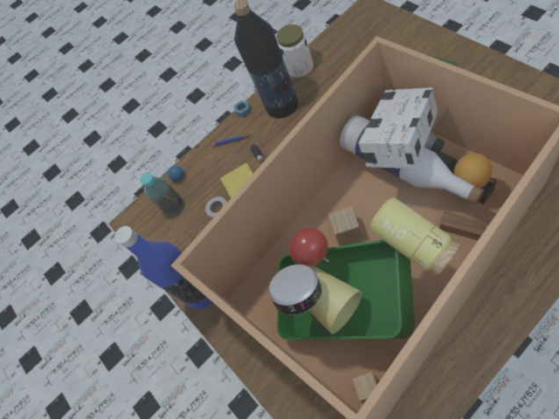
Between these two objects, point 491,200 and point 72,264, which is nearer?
point 491,200

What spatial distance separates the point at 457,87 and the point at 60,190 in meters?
1.962

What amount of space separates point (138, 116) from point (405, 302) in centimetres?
195.0

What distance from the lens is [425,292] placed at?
872 mm

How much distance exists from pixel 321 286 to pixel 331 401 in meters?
0.203

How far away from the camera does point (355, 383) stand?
2.619 ft

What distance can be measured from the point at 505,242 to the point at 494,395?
72.2cm

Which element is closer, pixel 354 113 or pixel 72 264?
pixel 354 113

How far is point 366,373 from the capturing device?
0.836m

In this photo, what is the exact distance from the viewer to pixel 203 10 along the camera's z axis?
2.618 m

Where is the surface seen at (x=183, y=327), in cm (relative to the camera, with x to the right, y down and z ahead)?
(-35.5, 44.1, 174.6)

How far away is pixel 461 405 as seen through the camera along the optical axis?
0.771m

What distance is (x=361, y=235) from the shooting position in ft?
3.130

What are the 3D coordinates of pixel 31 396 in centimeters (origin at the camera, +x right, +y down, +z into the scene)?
(-92.7, 70.1, 179.0)

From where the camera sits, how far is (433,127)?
1.014 metres

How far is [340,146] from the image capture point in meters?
1.013

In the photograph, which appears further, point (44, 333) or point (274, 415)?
point (44, 333)
